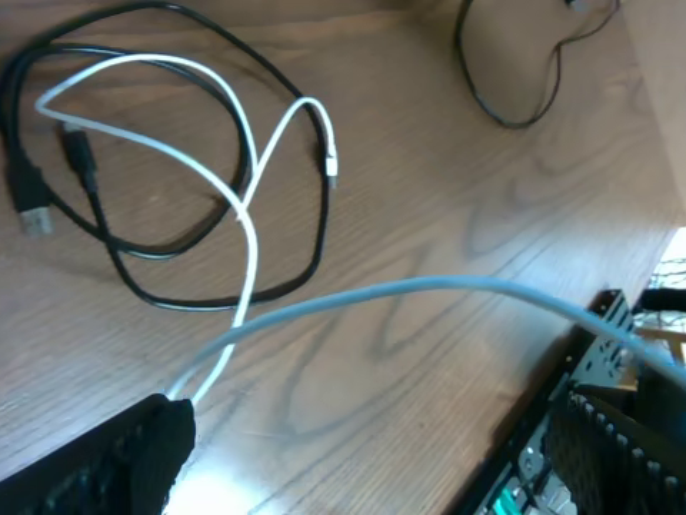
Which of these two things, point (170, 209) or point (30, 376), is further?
point (170, 209)

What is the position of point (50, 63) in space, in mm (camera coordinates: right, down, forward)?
(-155, -103, 256)

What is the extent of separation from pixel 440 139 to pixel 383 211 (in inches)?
4.15

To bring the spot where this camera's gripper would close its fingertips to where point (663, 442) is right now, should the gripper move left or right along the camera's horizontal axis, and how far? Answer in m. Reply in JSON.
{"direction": "right", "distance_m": 0.045}

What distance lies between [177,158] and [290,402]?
173 mm

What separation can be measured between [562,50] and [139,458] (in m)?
0.667

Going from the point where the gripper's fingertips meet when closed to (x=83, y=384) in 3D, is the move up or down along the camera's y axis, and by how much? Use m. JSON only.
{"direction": "down", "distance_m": 0.032}

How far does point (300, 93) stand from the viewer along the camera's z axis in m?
0.343

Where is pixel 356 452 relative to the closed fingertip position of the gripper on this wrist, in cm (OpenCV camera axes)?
(0.5, 11.0, 24.6)

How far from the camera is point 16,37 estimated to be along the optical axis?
24.8 cm

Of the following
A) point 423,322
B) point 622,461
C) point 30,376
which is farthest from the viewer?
point 423,322

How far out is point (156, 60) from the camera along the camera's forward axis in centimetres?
28.6

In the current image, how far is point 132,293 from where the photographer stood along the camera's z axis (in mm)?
267

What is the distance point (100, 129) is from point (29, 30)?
57 millimetres

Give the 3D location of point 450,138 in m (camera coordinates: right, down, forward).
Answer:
(0.104, -0.114, 0.438)

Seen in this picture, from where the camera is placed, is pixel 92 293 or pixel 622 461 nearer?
pixel 622 461

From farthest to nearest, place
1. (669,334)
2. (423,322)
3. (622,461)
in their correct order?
(669,334) → (423,322) → (622,461)

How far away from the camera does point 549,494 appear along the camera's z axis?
0.432 m

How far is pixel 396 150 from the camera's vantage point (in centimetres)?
39.5

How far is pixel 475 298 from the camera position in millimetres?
435

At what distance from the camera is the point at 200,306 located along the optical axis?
287 mm

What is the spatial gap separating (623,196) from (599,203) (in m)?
0.081

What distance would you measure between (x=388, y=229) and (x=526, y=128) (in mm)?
252

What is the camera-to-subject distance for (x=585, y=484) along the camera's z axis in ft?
0.289

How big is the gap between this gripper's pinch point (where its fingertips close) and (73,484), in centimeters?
5.1

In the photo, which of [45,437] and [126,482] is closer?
[126,482]

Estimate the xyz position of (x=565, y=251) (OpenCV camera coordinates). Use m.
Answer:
(0.265, -0.008, 0.536)
